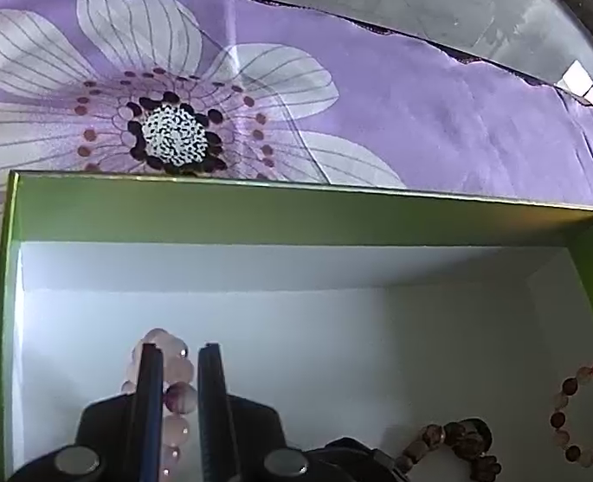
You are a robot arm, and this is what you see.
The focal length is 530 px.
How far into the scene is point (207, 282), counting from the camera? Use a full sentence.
The range from the camera to point (207, 282) is 20.1 cm.
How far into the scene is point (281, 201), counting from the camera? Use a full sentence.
The range from the camera to point (281, 201) is 16.4 cm.
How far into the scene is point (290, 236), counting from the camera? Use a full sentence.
The range from the camera to point (290, 236) is 18.4 cm.
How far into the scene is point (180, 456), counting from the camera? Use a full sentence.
The range from the camera to point (180, 456) is 17.1 cm.
